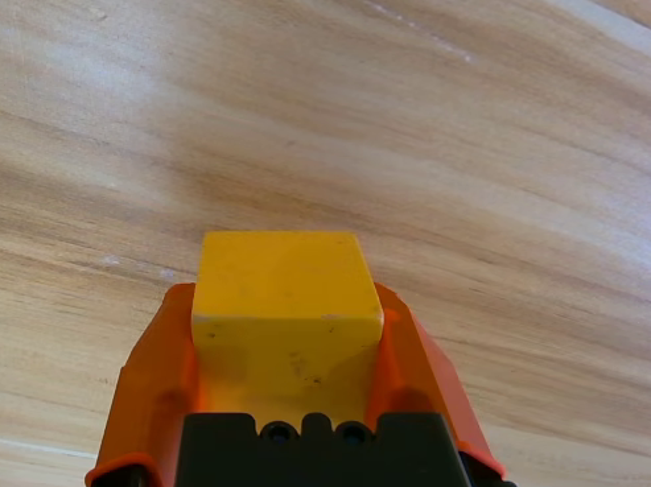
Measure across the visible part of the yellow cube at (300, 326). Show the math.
Physical size ≈ 4.1 cm
Edges: (191, 331), (383, 323)
Size in pixels = √((383 − 191)² + (331 − 323)²) = 192 px
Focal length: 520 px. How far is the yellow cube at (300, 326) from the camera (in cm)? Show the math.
Distance from the camera = focal length × physical size ÷ size in pixels = 520 × 4.1 ÷ 192 = 11.1 cm
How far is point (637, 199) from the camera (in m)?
0.175
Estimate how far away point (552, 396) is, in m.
0.227
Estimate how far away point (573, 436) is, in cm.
24.4
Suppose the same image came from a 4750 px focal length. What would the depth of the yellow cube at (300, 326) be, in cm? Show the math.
Distance from the camera = focal length × physical size ÷ size in pixels = 4750 × 4.1 ÷ 192 = 101.4 cm
